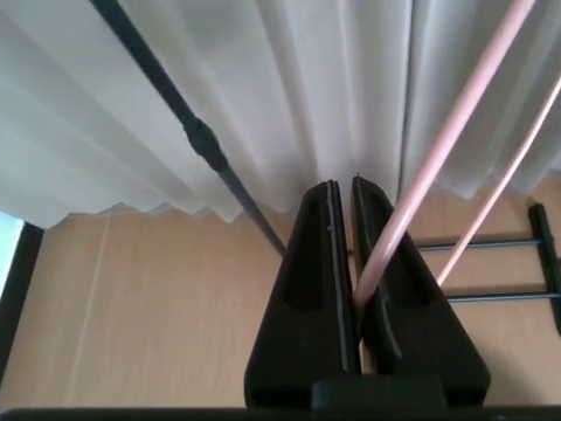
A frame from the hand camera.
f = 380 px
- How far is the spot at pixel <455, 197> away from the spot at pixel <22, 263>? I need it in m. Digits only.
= 1.61
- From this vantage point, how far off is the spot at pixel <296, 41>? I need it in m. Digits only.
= 0.72
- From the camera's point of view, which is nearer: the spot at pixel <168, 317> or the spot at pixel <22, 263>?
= spot at pixel <168, 317>
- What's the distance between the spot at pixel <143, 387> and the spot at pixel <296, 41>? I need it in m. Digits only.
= 1.11
